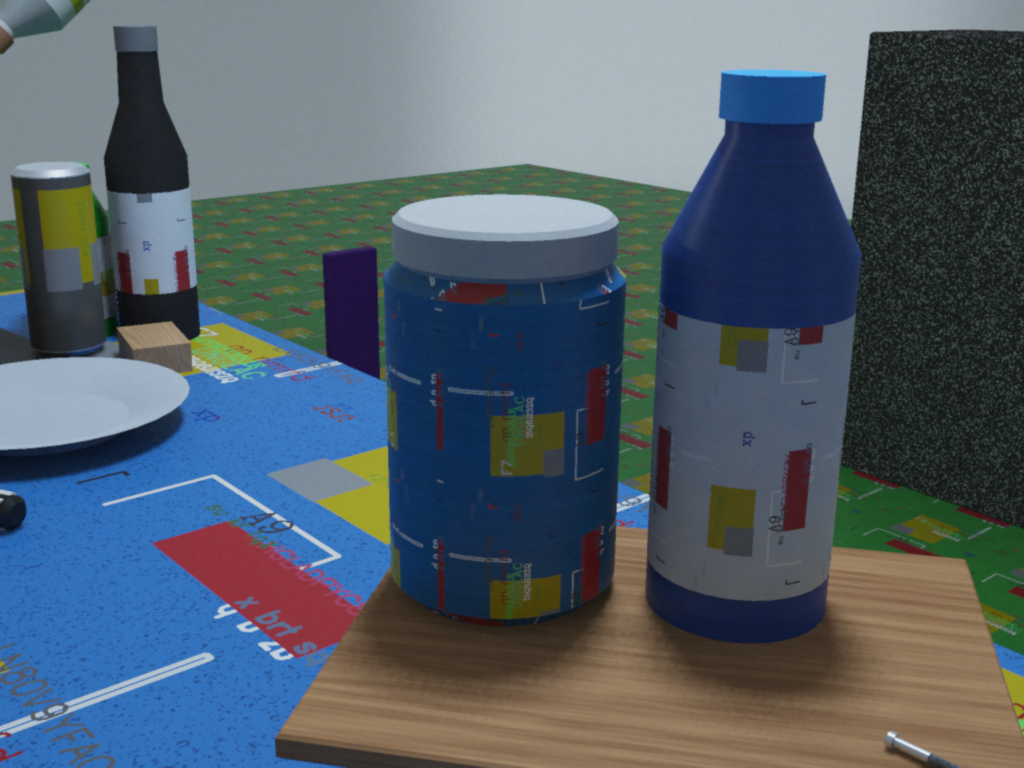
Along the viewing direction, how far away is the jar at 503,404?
14.0 in
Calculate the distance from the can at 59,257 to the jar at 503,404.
23.4 in
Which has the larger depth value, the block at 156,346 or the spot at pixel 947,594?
the block at 156,346
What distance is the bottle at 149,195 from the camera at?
34.6 in
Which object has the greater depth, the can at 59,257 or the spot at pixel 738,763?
the can at 59,257
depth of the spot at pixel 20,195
33.0 in
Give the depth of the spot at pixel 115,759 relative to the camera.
16.8 in
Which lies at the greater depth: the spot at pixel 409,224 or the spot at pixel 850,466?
the spot at pixel 850,466
